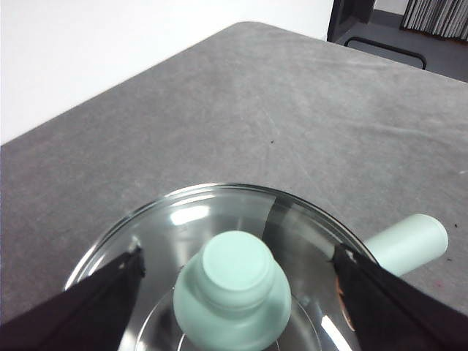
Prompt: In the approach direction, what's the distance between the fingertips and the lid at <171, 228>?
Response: ~6.5 cm

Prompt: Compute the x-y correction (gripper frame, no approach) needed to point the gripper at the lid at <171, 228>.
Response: left by 4.1 cm / down by 2.5 cm

